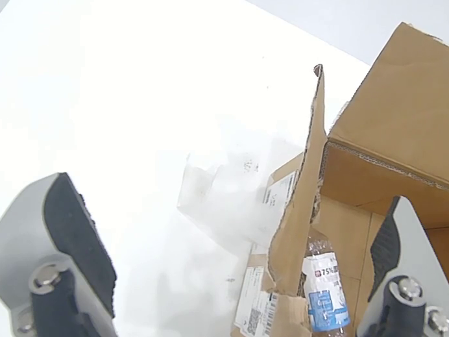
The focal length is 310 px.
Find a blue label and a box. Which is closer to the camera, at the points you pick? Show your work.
Blue label: pixel (325, 317), depth ≈ 37.8 cm
Box: pixel (435, 130), depth ≈ 31.0 cm
Depths: 31.0 < 37.8
Closer: box
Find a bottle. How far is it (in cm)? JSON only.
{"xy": [322, 282], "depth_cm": 38.7}
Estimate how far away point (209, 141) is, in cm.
45.6
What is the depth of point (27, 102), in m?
0.40
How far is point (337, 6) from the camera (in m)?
1.46
